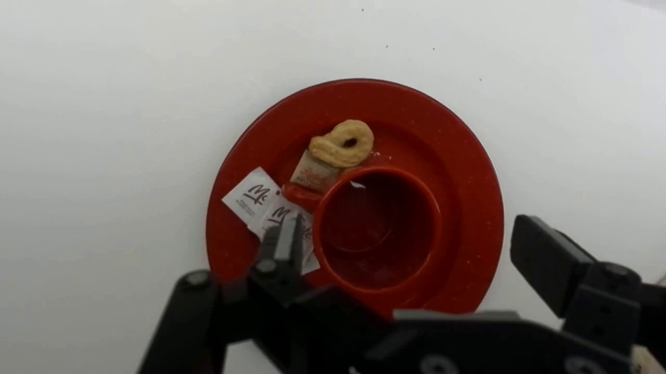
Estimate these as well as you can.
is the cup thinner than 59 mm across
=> Nope.
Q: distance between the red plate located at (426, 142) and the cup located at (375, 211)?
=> 75 mm.
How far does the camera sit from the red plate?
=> 329 mm.
